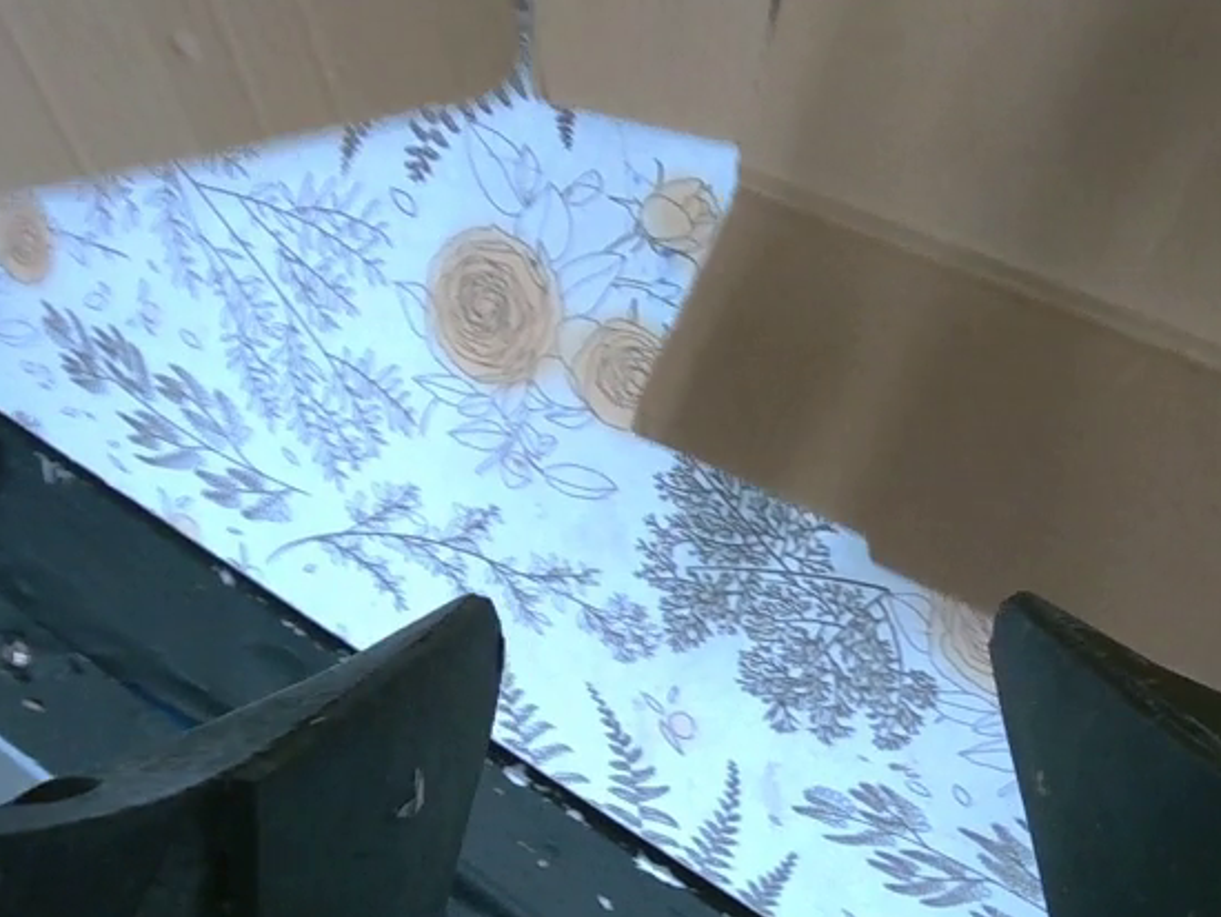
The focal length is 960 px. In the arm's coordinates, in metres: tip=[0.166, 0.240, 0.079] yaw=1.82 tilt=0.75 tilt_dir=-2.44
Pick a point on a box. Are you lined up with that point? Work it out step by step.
Box: at (1182, 320)
Going straight down, the gripper lands at: (873, 512)
Error right in the picture ≈ 0.060 m
Error up in the picture ≈ 0.042 m
Picture right, in the arm's axes = (cos(yaw), sin(yaw)) = (cos(1.82), sin(1.82)) = (-0.247, 0.969)
Picture up, in the arm's axes = (-sin(yaw), cos(yaw)) = (-0.969, -0.247)
Move = error right × picture right + error up × picture up = 0.060 × (-0.247, 0.969) + 0.042 × (-0.969, -0.247) = (-0.056, 0.048) m
Target = tip + move = (0.166, 0.240) + (-0.056, 0.048) = (0.110, 0.288) m
Distance to move = √((-0.056)² + 0.048²) = 0.074 m
Lined up (within 0.02 m)? 0.074 ≥ 0.02, so no
